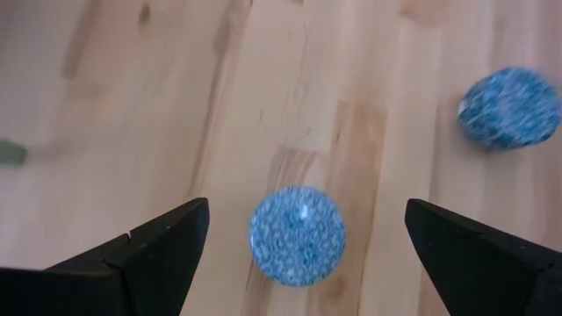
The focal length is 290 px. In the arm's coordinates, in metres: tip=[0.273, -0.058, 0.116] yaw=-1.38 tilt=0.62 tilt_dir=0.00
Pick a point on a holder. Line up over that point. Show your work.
Holder: pixel (298, 236)
Spot straight below the gripper: (283, 220)
Offset right in the image ≈ 0.009 m
Offset up in the image ≈ -0.010 m
Image right, in the arm's axes = (cos(yaw), sin(yaw)) = (cos(-1.38), sin(-1.38)) = (0.190, -0.982)
Image up, in the arm's axes = (-sin(yaw), cos(yaw)) = (0.982, 0.190)
Move = offset right × image right + offset up × image up = 0.009 × (0.190, -0.982) + (-0.010) × (0.982, 0.190) = (-0.008, -0.011) m
New position = tip + move = (0.273, -0.058) + (-0.008, -0.011) = (0.265, -0.069) m
Distance to move = √((-0.008)² + (-0.011)²) = 0.014 m
Lined up already (within 0.02 m)? 0.014 < 0.02, so yes
